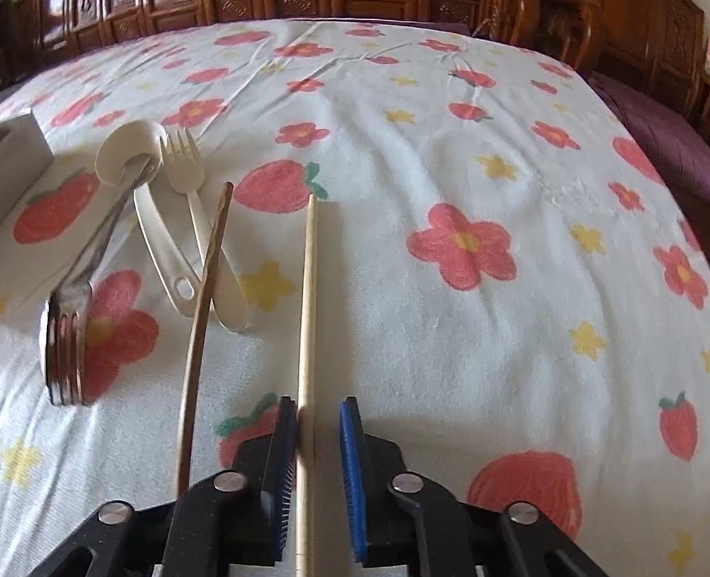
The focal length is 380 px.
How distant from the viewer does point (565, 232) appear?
19.3cm

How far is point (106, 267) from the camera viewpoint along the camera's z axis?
0.166 metres

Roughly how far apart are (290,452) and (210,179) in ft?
0.583

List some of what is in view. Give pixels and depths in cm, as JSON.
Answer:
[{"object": "pale chopstick", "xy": [307, 345], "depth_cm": 14.1}, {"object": "cream fork", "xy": [187, 175], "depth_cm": 20.5}, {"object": "brown chopstick", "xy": [202, 321], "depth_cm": 14.0}]

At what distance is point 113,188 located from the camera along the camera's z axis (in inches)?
8.26

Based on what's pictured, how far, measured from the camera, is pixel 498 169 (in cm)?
22.5

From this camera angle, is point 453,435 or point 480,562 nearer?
point 480,562

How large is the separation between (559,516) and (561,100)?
1.312ft

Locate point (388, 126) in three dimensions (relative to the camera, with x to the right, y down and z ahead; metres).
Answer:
(0.025, -0.116, 0.251)

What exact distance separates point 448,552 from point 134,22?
1.654m

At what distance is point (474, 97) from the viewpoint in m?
0.301

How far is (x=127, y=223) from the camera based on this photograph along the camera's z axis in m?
0.186

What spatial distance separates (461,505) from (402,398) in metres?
0.061

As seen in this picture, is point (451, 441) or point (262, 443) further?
point (451, 441)

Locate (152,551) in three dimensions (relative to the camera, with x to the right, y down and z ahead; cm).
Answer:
(-4.1, 5.5, 5.6)

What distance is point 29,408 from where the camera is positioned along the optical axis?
115 mm

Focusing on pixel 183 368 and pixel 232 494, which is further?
pixel 183 368

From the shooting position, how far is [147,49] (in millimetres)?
456
